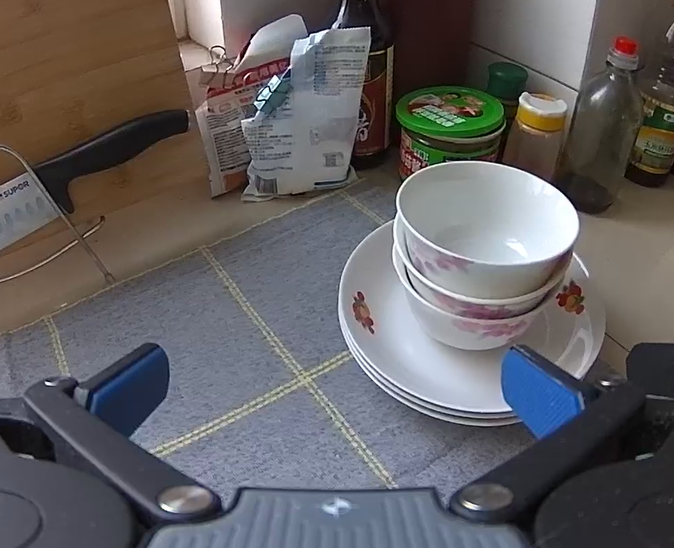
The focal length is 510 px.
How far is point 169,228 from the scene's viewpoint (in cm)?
45.8

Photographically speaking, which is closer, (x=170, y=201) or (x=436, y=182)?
(x=436, y=182)

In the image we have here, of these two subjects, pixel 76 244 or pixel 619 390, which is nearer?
pixel 619 390

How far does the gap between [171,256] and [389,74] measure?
262mm

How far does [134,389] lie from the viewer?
0.398 ft

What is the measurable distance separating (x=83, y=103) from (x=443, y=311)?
311mm

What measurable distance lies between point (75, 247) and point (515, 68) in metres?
0.464

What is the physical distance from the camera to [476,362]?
0.334m

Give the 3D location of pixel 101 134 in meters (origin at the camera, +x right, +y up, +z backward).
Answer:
(-0.182, 0.104, -0.354)

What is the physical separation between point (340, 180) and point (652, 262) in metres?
0.310

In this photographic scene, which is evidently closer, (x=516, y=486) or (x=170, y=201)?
(x=516, y=486)

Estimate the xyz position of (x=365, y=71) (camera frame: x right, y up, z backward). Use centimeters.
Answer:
(2.6, 18.3, -44.0)

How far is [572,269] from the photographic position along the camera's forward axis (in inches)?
13.70

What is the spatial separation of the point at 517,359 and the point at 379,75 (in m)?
0.375

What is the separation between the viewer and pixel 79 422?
3.34 inches

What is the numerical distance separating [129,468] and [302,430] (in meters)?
0.254

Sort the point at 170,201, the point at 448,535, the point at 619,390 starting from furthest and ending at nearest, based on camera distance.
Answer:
1. the point at 170,201
2. the point at 619,390
3. the point at 448,535

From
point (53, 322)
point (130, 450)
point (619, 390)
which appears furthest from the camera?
point (53, 322)

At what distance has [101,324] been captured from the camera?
1.220 ft

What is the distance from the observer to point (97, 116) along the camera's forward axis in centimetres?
36.2

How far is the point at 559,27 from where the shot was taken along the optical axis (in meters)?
0.421

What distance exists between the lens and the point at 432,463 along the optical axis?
29.4 centimetres

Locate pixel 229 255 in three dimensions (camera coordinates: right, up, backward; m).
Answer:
(-0.092, 0.015, -0.430)
